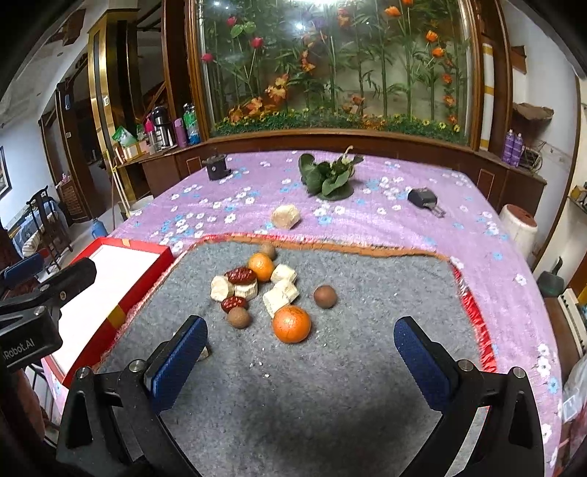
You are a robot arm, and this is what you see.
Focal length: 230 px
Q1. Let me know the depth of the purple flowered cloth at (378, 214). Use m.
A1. 0.373 meters.

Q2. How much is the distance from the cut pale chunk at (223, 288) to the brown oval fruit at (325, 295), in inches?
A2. 4.3 inches.

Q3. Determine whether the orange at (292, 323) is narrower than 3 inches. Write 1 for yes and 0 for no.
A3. 1

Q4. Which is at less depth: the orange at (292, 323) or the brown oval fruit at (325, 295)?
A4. The orange.

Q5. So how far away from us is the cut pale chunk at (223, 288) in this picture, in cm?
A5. 23.3 centimeters.

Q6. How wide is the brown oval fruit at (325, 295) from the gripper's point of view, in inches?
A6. 0.9 inches.

